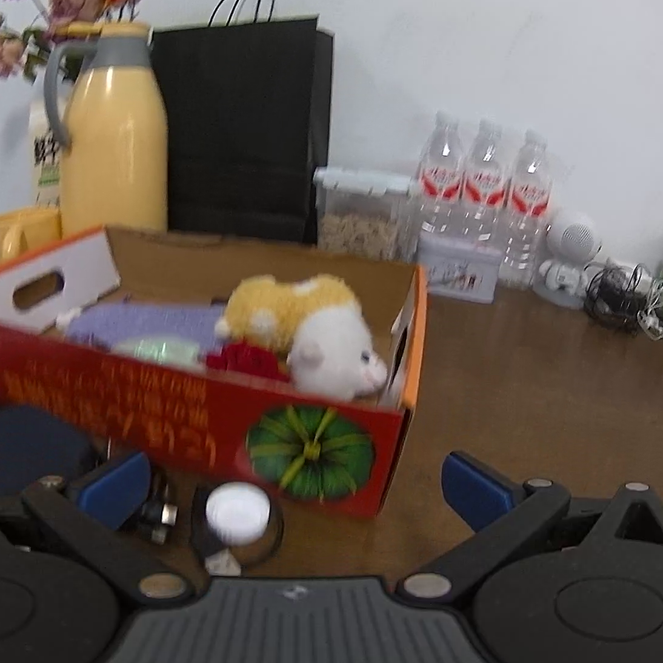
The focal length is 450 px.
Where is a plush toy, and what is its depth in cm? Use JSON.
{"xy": [331, 359], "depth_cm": 27.9}
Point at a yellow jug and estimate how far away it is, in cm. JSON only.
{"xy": [113, 132], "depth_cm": 43.6}
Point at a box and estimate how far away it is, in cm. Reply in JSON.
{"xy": [203, 422], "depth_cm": 20.8}
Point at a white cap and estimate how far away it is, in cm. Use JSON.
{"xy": [237, 507], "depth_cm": 20.3}
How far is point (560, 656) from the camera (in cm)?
3.7
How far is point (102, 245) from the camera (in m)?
0.436
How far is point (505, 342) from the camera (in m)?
0.420
